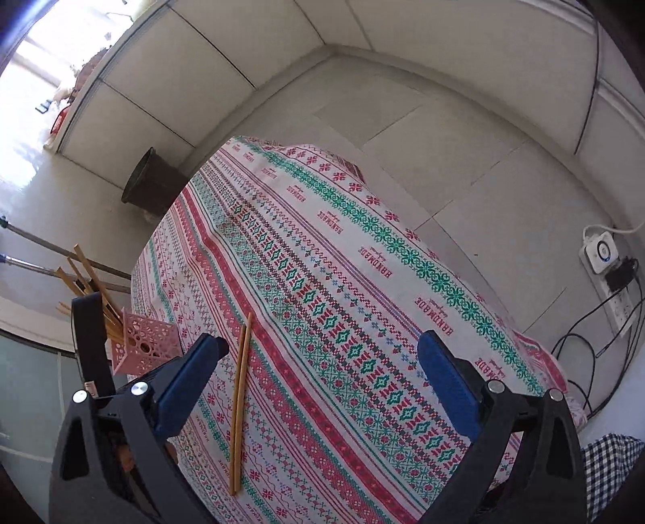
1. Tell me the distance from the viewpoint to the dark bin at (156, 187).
Estimated at 78.8 cm.
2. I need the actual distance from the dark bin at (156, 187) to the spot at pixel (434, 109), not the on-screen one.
They're about 100.2 cm apart.
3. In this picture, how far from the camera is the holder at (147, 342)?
Around 27.3 cm.
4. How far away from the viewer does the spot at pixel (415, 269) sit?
Its depth is about 19.6 cm.
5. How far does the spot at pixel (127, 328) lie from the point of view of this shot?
Roughly 25.6 cm from the viewpoint.
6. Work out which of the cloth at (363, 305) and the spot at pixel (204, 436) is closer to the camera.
The cloth at (363, 305) is the nearer one.
